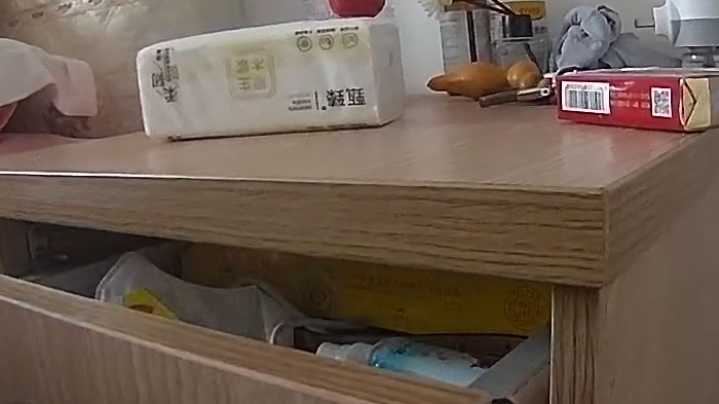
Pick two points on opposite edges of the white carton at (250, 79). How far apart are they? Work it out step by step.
Physical size ≈ 14.4 cm
Endpoints: (139, 87), (401, 69)
Size in the image = √((401 - 139)² + (87 - 69)²) = 263 px
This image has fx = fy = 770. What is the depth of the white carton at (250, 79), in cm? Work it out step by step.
Distance = focal length × physical size / size in the image = 770 × 14.4 / 263 = 42.2 cm
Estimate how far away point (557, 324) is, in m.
0.207
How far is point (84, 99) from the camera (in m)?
0.679
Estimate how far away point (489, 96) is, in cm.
51.4
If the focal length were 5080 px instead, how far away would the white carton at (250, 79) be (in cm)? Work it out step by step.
Distance = focal length × physical size / size in the image = 5080 × 14.4 / 263 = 278.1 cm
